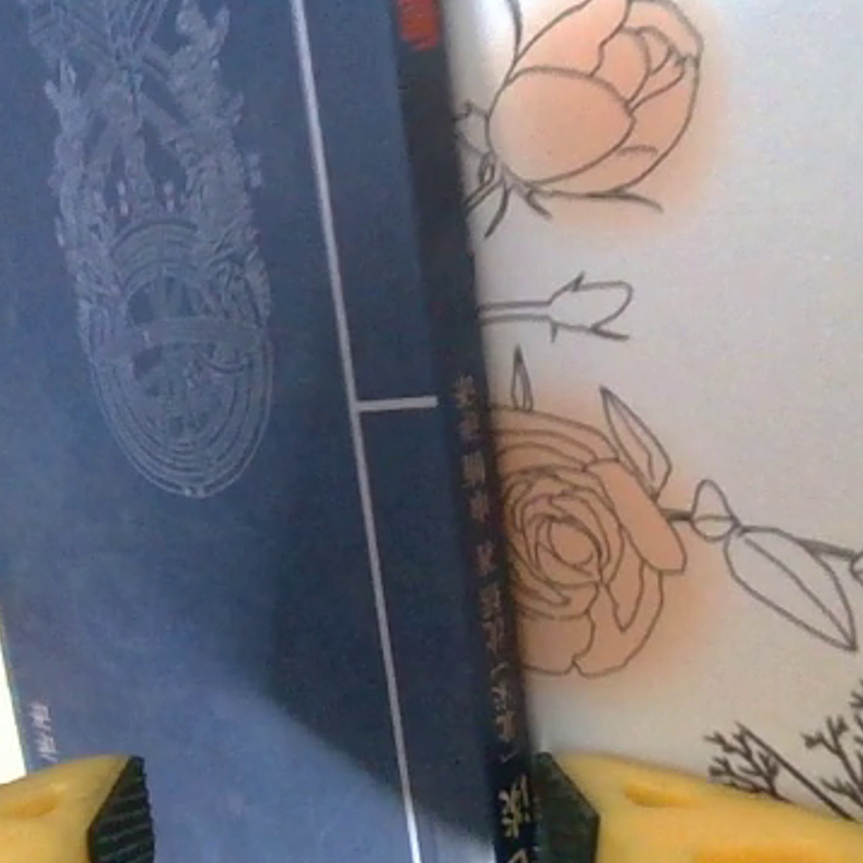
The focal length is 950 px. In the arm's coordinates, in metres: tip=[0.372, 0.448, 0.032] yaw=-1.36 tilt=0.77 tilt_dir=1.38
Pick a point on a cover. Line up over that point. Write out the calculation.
Cover: pixel (97, 145)
Where the gripper would land: (375, 771)
Gap right in the image ≈ -0.036 m
Gap up in the image ≈ 0.066 m
Image right, in the arm's axes = (cos(yaw), sin(yaw)) = (cos(-1.36), sin(-1.36)) = (0.209, -0.978)
Image up, in the arm's axes = (-sin(yaw), cos(yaw)) = (0.978, 0.209)
Move = gap right × image right + gap up × image up = -0.036 × (0.209, -0.978) + 0.066 × (0.978, 0.209) = (0.057, 0.049) m
New position = tip + move = (0.372, 0.448) + (0.057, 0.049) = (0.429, 0.497) m
Length of the move = √(0.057² + 0.049²) = 0.075 m
Lined up before moving (within 0.02 m)? 0.075 ≥ 0.02, so no
